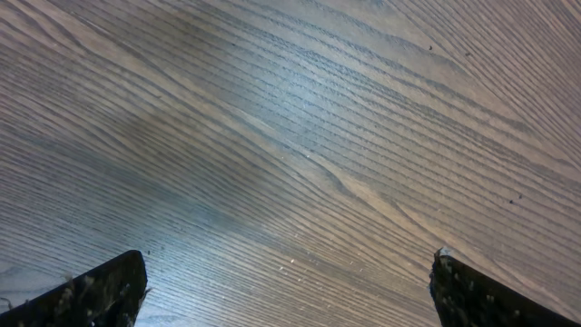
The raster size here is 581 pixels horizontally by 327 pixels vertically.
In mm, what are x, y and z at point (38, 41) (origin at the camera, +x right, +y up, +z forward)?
(-148, 72, 170)

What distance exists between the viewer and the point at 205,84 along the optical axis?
19.6 centimetres

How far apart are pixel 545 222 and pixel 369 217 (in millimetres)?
201

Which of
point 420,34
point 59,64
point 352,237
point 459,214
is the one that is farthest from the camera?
point 459,214

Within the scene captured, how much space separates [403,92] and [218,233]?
0.589 ft

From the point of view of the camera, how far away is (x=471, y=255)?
286 mm

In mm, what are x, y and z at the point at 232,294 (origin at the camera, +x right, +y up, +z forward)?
(-47, -105, 237)

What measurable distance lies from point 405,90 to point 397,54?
28mm

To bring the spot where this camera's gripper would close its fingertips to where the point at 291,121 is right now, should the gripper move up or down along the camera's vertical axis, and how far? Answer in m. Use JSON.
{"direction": "up", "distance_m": 0.065}

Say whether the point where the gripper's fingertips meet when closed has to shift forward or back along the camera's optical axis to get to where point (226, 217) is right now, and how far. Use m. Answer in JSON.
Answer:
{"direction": "forward", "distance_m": 0.125}

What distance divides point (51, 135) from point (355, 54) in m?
0.209

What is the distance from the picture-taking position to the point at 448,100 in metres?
0.241

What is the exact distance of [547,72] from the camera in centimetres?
25.7

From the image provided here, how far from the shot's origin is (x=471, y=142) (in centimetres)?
25.5

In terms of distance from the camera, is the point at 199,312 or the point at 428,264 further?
the point at 428,264

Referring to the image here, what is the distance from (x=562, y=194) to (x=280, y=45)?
12.53 inches

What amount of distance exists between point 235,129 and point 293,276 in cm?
13.1

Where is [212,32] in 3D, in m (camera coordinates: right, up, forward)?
(-0.051, 0.085, 0.190)

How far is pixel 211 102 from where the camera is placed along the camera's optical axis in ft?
0.655

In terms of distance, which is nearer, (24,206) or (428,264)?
(24,206)

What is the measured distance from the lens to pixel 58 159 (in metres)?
0.186

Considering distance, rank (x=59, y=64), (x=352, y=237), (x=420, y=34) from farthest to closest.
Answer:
(x=352, y=237) > (x=420, y=34) > (x=59, y=64)

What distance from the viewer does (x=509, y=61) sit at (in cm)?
24.6

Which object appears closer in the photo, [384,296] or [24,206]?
[24,206]

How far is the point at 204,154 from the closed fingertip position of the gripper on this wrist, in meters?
0.133

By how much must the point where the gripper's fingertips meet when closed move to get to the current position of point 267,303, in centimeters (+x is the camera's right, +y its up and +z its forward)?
(-1.9, -8.3, 15.0)

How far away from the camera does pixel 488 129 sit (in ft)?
0.842
